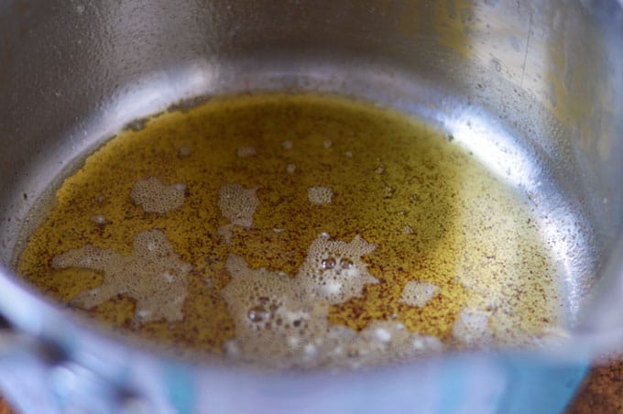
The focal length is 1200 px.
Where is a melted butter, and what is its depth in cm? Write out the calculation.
Position in the image: (286, 219)
Edge pixels: (59, 197), (542, 245)
Size in pixels = sqrt((542 - 59)**2 + (245 - 197)**2) = 485 px
Actual size ~ 13.5 cm
Depth = focal length * actual size / size in pixels = 1200 * 13.5 / 485 = 33.4 cm
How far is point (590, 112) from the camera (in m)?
0.33
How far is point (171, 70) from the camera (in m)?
0.37
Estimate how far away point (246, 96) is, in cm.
37.2
